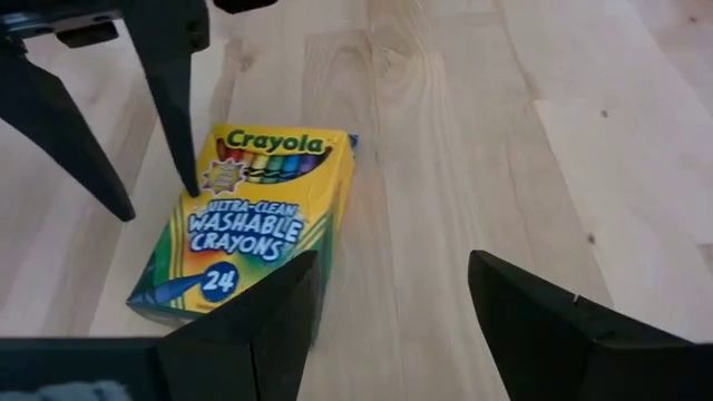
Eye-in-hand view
the point at [496, 191] z distance from camera	18.6 cm
the point at [35, 23] depth value	12.9 cm
shallower of the point at [27, 294] and the point at [618, 126]	the point at [27, 294]
range to the point at [459, 223]	17.8 cm
the point at [459, 223] → the point at [35, 23] length	18.9 cm
the point at [236, 139] camera distance	18.7 cm
